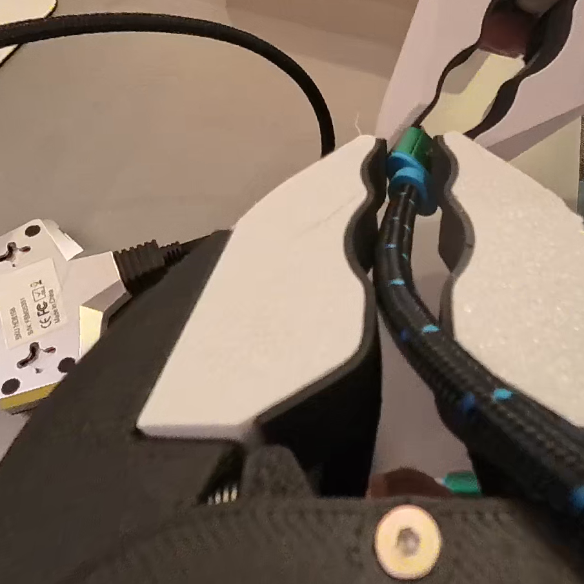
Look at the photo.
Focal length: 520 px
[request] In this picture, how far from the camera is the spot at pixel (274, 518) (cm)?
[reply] I'd say 5.8 centimeters.
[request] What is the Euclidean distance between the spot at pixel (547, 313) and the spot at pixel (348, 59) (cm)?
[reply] Looks like 35.3 centimeters.
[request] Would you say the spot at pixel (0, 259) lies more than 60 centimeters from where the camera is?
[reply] No
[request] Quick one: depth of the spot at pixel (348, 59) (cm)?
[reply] I'd estimate 37.5 centimeters.
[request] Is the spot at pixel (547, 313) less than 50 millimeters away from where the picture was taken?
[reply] No
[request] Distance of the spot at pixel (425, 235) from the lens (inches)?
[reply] Depth: 12.1 inches.
